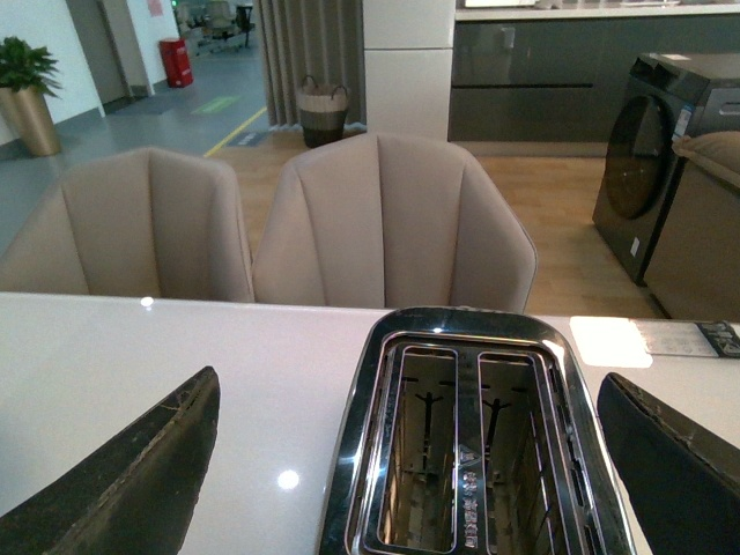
[request] Pixel (302, 487) is how far from the camera? Tell me briefly.
[reply] Looking through the camera, pixel (302, 487) is about 459 millimeters away.
[request] Is the gap between the camera and pixel (556, 376) smaller than 200 millimeters? Return a boolean.
[reply] False
[request] What's the range from the camera to pixel (417, 228)? Use a full sentence.
[reply] The distance from the camera to pixel (417, 228) comes out to 871 millimeters.
